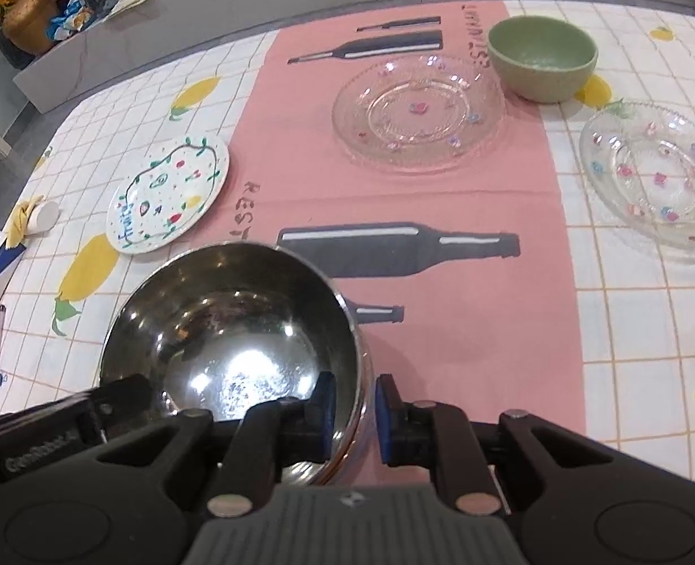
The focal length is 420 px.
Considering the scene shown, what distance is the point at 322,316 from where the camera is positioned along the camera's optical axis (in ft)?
0.59

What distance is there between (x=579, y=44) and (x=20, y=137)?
8.721 feet

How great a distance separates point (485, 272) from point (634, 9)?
1.523ft

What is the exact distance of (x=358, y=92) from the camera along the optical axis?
0.39 meters

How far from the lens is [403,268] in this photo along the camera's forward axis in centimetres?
28.5

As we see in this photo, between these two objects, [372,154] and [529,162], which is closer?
[529,162]

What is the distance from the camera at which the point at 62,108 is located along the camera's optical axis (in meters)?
1.71

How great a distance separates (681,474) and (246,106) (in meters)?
0.50

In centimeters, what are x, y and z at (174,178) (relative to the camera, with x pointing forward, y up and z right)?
(39.2, 10.5, -17.4)

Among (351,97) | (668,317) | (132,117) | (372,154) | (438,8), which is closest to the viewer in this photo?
(668,317)

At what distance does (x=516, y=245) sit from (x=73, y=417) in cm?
26.8

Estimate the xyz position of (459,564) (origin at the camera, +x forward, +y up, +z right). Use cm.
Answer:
(4.3, -3.5, 1.4)

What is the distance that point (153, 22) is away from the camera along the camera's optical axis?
1362 mm

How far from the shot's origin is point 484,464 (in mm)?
68

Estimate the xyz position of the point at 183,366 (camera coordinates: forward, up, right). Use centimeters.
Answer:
(19.5, -4.1, -8.1)

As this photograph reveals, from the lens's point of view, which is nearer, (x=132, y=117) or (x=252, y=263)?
(x=252, y=263)

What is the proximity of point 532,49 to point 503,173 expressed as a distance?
5.78 inches

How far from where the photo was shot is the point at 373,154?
34.0 centimetres

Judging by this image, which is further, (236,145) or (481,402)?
(236,145)

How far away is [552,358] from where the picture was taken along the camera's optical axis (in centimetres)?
23.1

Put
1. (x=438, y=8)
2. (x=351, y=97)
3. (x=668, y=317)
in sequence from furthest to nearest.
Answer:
(x=438, y=8), (x=351, y=97), (x=668, y=317)

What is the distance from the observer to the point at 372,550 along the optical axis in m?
0.05

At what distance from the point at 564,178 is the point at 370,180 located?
0.15 m
